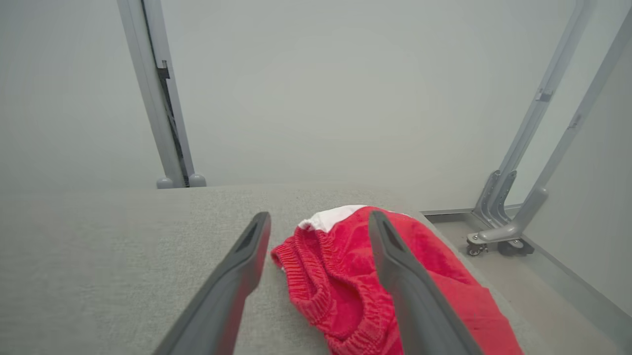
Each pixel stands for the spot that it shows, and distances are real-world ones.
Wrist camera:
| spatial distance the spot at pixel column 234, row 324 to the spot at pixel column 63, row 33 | 65.7 centimeters |
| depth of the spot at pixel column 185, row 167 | 62.0 centimeters |
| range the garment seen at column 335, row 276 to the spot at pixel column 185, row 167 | 57.7 centimeters |
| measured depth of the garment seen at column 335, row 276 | 17.7 centimeters |
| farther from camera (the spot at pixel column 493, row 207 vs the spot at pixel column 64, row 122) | the spot at pixel column 493, row 207 |
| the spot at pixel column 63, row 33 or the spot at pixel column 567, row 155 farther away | the spot at pixel column 567, row 155 |
